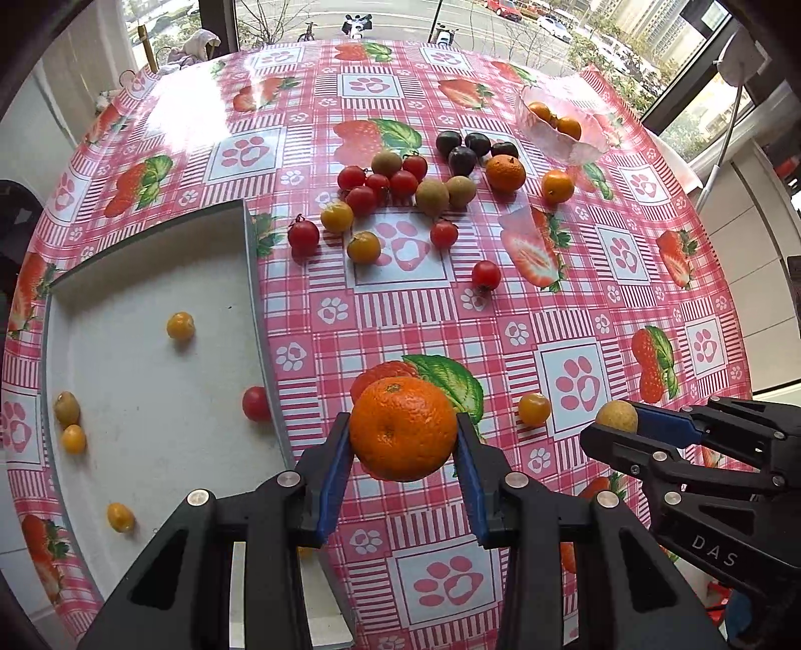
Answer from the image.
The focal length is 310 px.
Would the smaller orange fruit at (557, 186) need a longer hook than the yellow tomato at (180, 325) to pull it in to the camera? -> yes
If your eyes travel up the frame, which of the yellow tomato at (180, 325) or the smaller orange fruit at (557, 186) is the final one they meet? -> the smaller orange fruit
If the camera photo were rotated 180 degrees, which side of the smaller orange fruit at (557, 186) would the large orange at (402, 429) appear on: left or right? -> right
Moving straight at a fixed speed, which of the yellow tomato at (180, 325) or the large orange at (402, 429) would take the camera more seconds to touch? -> the yellow tomato
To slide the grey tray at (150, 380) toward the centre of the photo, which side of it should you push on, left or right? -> left
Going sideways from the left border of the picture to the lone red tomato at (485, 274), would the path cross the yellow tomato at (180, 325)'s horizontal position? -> yes
